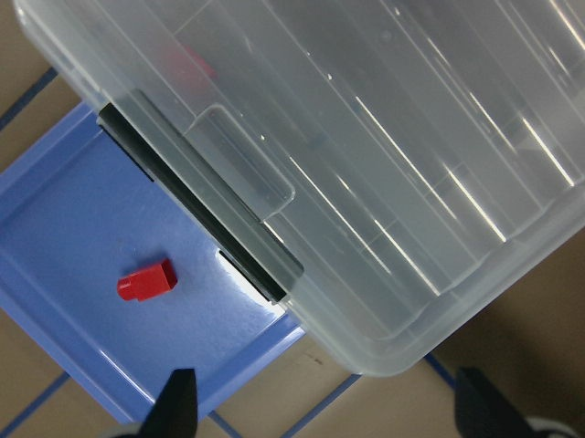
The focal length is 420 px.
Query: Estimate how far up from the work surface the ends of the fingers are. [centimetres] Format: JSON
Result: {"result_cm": 31.7}
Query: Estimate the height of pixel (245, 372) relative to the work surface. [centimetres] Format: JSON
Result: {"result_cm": 2.4}
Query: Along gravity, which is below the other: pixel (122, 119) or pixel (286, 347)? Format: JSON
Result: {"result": "pixel (286, 347)"}
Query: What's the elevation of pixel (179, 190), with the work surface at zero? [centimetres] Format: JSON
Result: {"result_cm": 17.3}
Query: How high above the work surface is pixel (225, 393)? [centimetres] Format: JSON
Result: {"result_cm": 2.4}
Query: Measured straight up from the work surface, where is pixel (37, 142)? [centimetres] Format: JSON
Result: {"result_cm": 2.0}
